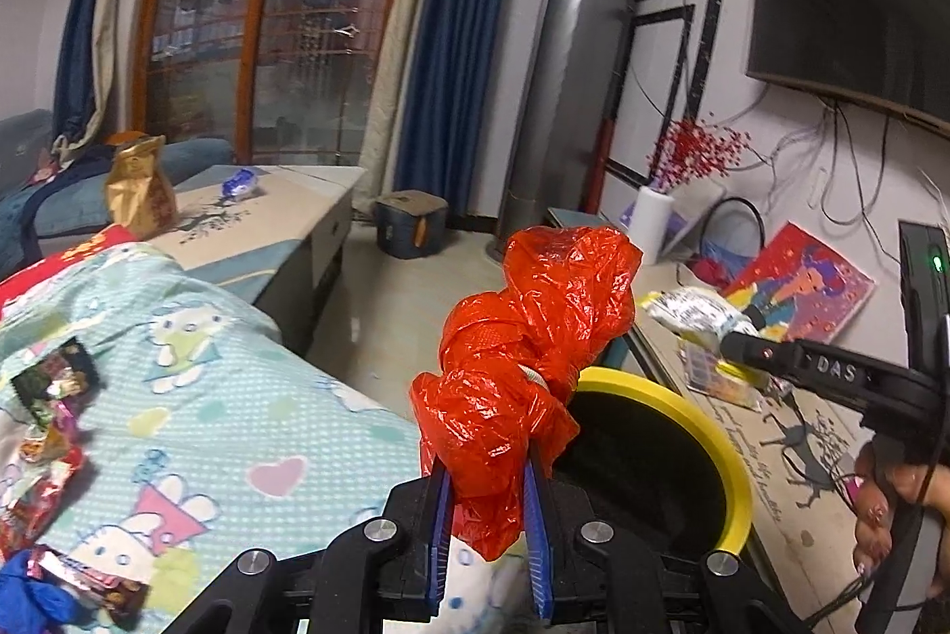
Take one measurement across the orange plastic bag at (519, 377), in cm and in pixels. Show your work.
Actual size ≈ 4.8 cm
Edge pixels: (442, 335), (565, 402)
Apparent size = √((565 − 442)² + (402 − 335)²) = 140 px
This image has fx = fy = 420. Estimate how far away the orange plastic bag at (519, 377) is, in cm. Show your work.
Distance = focal length × actual size / apparent size = 420 × 4.8 / 140 = 14.4 cm
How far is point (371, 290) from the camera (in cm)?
151.6
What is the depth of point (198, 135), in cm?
182.0
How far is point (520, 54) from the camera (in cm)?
166.1
